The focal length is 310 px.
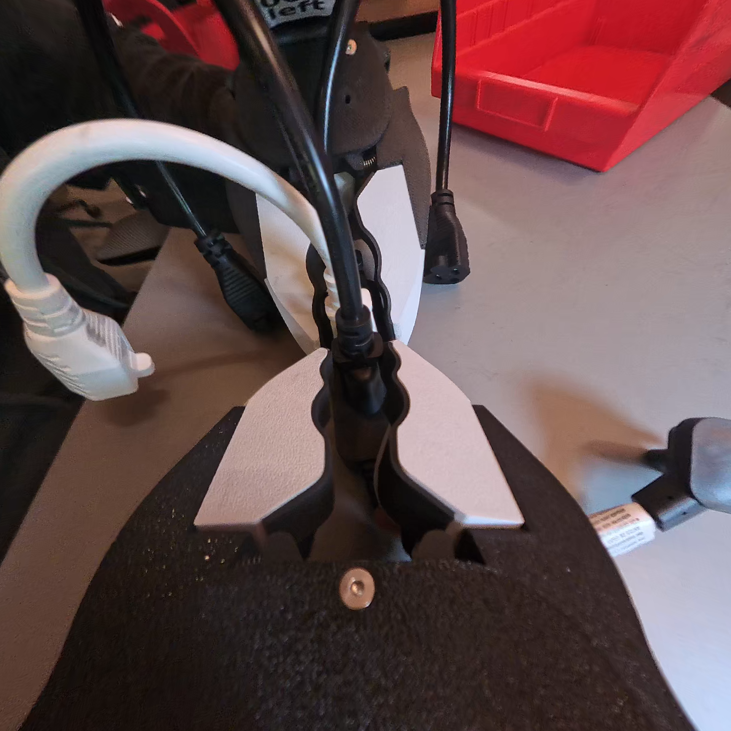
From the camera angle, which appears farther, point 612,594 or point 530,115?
point 530,115

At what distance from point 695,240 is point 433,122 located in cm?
28.7

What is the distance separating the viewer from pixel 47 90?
221 mm

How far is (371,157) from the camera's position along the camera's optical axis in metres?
0.151

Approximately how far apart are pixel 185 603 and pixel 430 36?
2.513ft

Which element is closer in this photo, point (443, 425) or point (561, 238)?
point (443, 425)

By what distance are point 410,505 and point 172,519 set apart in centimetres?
5.1

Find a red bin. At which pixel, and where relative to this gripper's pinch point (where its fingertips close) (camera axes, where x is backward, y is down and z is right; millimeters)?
[573, 79], offset (-226, -337, 252)

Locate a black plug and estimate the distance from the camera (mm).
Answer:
[356, 395], 138 mm

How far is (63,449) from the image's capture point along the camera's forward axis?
189 mm

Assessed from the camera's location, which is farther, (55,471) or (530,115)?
(530,115)

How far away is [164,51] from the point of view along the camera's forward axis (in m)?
0.236

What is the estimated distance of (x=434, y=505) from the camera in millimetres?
67

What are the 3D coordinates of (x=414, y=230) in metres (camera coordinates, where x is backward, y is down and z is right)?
(-0.154, -0.068, 0.025)

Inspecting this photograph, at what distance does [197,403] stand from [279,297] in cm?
9.5

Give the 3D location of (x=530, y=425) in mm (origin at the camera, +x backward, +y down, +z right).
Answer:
(-166, 33, 89)

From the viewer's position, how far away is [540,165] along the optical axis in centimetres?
28.8

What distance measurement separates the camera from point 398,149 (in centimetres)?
14.7

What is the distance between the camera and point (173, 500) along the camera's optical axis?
0.216 ft
